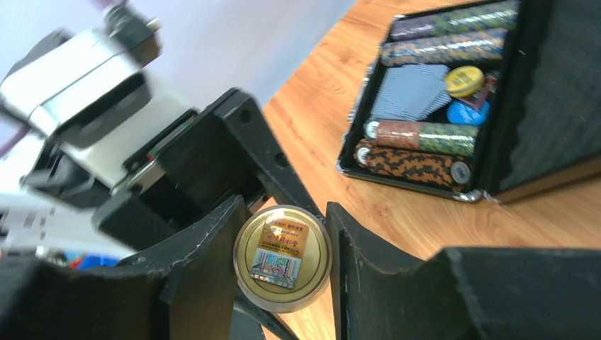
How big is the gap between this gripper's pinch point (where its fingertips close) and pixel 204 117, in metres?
0.064

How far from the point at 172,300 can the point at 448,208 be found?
0.393 meters

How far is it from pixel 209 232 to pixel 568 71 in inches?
13.60

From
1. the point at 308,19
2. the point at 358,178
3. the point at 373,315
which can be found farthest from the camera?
the point at 308,19

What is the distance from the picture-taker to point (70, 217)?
16.65 inches

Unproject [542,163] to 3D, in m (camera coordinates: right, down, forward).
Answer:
(0.214, -0.004, 0.262)

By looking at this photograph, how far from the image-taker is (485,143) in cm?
35.5

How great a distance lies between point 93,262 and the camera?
66.7 cm

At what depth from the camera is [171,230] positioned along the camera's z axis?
153mm

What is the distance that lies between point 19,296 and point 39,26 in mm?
689

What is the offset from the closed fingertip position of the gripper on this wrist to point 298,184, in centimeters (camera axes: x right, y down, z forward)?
(0.7, -0.9, 2.8)

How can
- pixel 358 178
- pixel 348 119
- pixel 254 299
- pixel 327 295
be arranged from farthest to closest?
pixel 348 119 > pixel 358 178 > pixel 327 295 > pixel 254 299

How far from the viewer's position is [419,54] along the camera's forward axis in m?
0.465

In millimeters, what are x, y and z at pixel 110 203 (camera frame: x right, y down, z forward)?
(-87, 16, 140)

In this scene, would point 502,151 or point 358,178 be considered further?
point 358,178

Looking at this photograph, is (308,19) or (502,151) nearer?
(502,151)

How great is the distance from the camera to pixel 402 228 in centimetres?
41.7

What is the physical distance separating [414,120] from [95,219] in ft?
1.343

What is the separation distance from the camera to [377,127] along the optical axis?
1.480 feet

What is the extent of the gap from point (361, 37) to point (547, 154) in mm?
447

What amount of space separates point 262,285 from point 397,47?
18.66 inches

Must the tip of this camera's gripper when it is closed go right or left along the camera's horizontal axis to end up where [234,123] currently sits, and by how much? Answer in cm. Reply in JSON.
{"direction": "left", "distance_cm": 2.7}

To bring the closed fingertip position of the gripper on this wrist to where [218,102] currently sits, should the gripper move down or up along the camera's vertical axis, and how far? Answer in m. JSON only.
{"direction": "up", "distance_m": 0.054}

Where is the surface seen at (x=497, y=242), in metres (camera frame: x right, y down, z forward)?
(0.229, 0.085, 0.344)

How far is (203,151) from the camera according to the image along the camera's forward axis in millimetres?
167

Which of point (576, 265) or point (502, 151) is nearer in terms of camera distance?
point (576, 265)

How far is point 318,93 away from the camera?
0.633 meters
